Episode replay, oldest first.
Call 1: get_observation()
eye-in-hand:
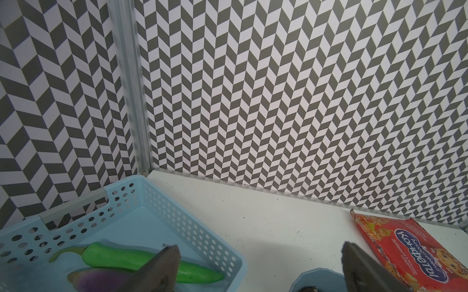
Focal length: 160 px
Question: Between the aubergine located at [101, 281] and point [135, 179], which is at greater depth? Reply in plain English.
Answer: As for the aubergine located at [101, 281] and point [135, 179], the farther away is point [135, 179].

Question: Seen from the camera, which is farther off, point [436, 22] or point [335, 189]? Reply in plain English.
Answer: Depth comparison of point [436, 22] and point [335, 189]: the farther is point [335, 189].

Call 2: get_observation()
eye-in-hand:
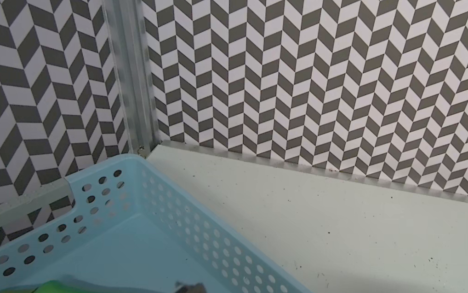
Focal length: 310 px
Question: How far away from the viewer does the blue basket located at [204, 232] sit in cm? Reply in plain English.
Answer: The camera is separated from the blue basket located at [204, 232] by 37.5 centimetres.

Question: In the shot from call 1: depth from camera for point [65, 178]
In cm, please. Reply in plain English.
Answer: Point [65, 178] sits 32.4 centimetres from the camera.

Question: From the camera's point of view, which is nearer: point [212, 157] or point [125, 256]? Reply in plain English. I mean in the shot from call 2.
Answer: Out of point [212, 157] and point [125, 256], closest to the camera is point [125, 256].

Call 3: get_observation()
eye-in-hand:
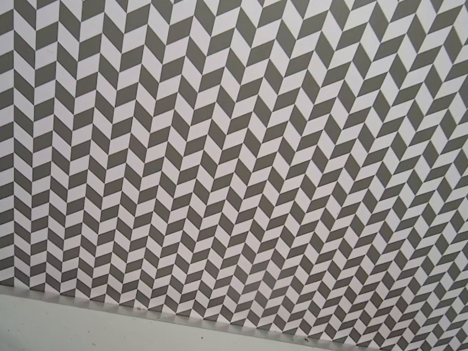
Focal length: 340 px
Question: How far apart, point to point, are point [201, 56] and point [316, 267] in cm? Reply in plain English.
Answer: Point [201, 56] and point [316, 267] sit about 35.2 centimetres from each other.

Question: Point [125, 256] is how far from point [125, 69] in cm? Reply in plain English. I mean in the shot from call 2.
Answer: Point [125, 256] lies at a distance from point [125, 69] of about 24.6 centimetres.

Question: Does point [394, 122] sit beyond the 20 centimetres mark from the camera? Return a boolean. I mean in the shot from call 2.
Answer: True

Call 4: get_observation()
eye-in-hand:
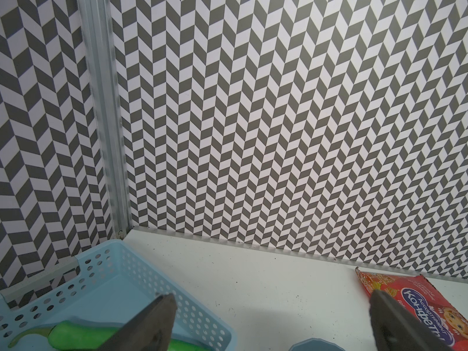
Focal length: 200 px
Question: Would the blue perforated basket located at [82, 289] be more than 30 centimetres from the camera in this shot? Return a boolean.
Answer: True

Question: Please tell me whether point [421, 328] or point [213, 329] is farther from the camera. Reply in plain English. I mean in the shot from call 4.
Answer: Out of point [421, 328] and point [213, 329], the one further from the camera is point [213, 329].

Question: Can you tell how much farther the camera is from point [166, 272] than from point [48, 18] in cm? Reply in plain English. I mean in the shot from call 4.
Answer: Subtracting the depth of point [48, 18] from that of point [166, 272] gives 14.7 centimetres.

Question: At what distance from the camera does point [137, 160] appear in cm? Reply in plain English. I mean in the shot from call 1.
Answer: The image puts point [137, 160] at a depth of 52.5 centimetres.

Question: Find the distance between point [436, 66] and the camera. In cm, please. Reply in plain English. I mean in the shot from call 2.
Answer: Point [436, 66] appears at a camera distance of 37.3 centimetres.

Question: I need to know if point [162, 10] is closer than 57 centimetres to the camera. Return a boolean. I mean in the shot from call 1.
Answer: True

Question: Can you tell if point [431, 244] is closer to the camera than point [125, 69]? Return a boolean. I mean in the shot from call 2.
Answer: True

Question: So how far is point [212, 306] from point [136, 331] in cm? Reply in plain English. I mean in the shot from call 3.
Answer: Straight-line distance, point [212, 306] to point [136, 331]: 13.7 centimetres.

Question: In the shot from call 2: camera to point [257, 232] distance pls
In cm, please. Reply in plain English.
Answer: The distance from the camera to point [257, 232] is 43.7 centimetres.

